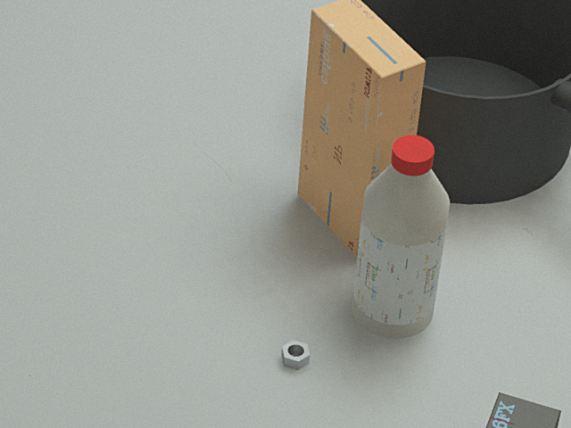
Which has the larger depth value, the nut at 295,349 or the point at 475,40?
point at 475,40

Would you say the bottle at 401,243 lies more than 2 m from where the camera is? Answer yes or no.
no

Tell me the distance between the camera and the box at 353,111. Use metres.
1.46

